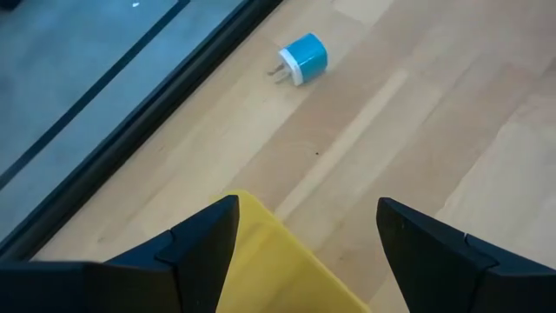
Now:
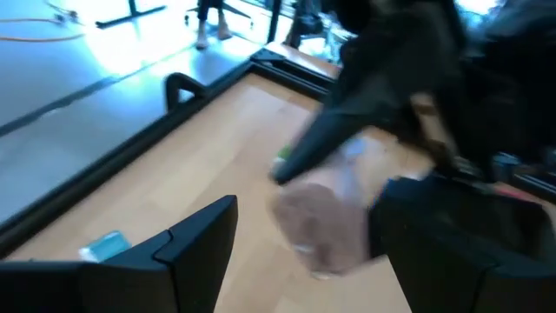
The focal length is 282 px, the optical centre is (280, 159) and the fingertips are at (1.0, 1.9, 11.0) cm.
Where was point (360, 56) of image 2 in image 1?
out of view
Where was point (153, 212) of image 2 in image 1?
[341, 20]
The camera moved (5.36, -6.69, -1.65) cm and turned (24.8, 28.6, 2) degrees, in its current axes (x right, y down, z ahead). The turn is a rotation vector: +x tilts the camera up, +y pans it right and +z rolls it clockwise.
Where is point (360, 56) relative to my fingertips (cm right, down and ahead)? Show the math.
Same point in image 1: out of view, so can't triangulate
Estimated depth ≈ 12.3 cm
Right of the camera = (x − centre x) × depth ÷ focal length = (360 − 280) × 12.3 ÷ 282 = 3.5 cm
Down from the camera = (y − centre y) × depth ÷ focal length = (56 − 159) × 12.3 ÷ 282 = -4.5 cm
Offset = (right, down, depth) − fingertips = (3.5, -4.5, 12.3) − (1.0, 1.9, 11.0) = (2.5, -6.4, 1.3) cm
Is that point where the fingertips would close? no
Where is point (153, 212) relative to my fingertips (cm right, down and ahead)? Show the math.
Same point in image 1: (341, 20)
Lens distortion: small
Corrected for the turn = (341, 20) rotated by (-24.8, -28.6, -2) degrees = (193, 153)
Disparity in y = 153 − 212 = -59 px
Pixels from centre = 153 − 159 = -6 px
Depth = (focal length × move down − pixels from centre × move ahead) ÷ disparity = (282 × (-6.69) − (-6) × (-1.65)) ÷ (-59) = (-1886.58 − 9.9) ÷ (-59) = -1896.48 ÷ (-59) = 32.1 cm
Right of the camera = (x − centre x) × depth ÷ focal length = (153 − 280) × 32.1 ÷ 282 = -14.5 cm
Down from the camera = (y − centre y) × depth ÷ focal length = (212 − 159) × 32.1 ÷ 282 = 6.0 cm
Offset = (right, down, depth) − fingertips = (-14.5, 6.0, 32.1) − (1.0, 1.9, 11.0) = (-15.5, 4.1, 21.1) cm
Is that point where the fingertips would close? no
